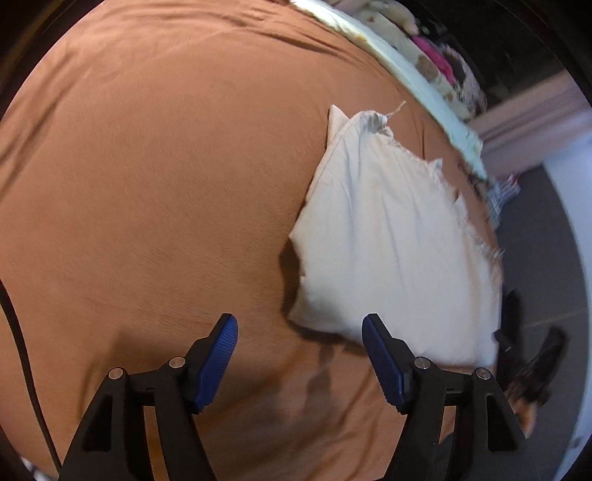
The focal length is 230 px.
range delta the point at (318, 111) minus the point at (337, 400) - 9.2 centimeters.
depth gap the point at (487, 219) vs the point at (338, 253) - 58.0 centimeters.
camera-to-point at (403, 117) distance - 44.4 centimeters.
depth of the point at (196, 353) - 7.6 centimeters.
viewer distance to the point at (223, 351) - 8.8 centimeters.
